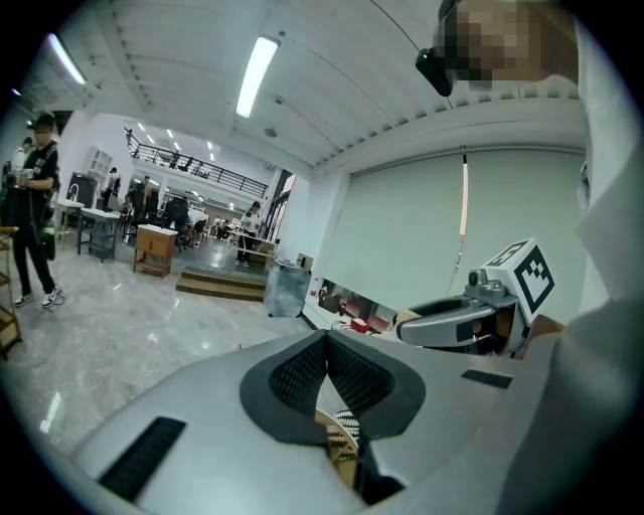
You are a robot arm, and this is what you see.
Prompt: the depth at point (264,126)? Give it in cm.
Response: 195.7 cm

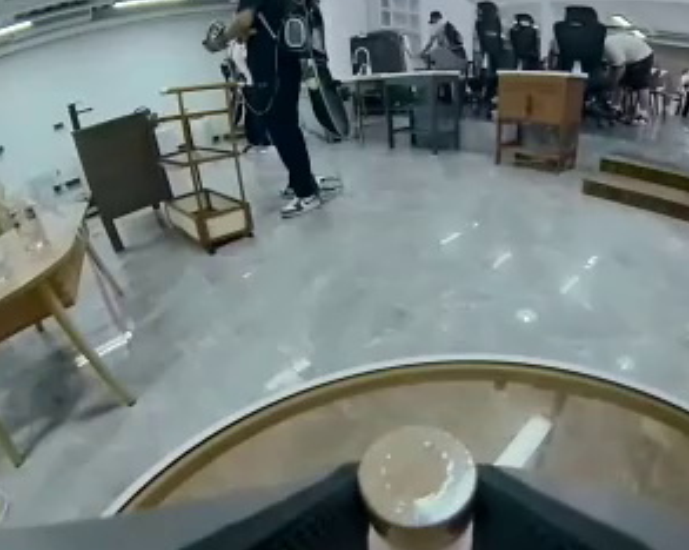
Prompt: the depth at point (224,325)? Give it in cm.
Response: 125.7 cm

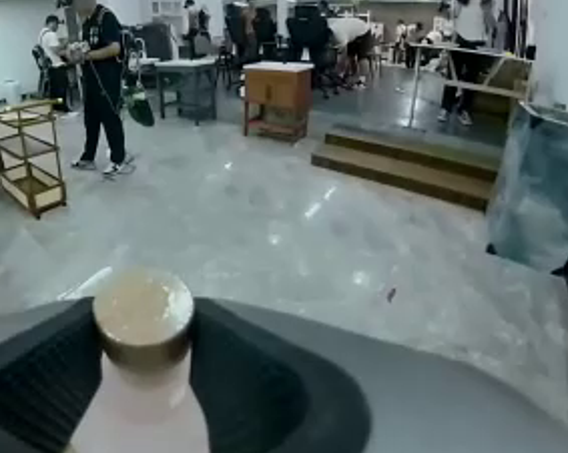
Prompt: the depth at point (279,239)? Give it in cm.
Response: 181.8 cm

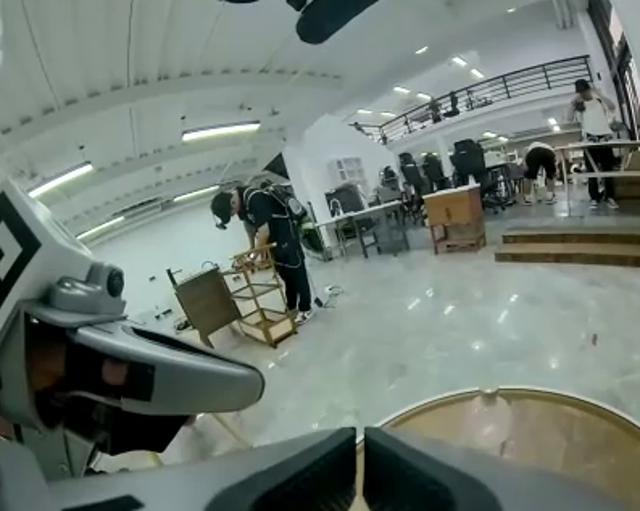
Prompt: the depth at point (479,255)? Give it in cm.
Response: 233.5 cm

